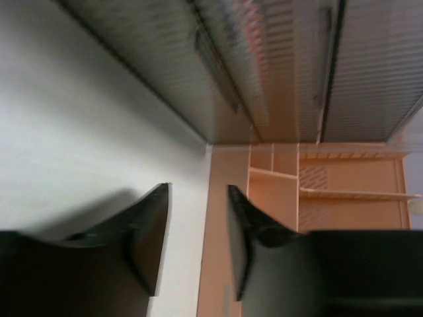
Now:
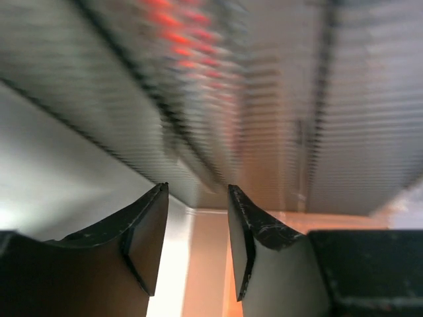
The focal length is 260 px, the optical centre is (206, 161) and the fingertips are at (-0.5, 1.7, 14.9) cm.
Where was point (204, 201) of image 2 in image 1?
[224, 133]
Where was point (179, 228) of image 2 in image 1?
[199, 168]
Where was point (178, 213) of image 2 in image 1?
[198, 151]
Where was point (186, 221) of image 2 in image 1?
[206, 160]
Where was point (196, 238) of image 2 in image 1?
[215, 179]
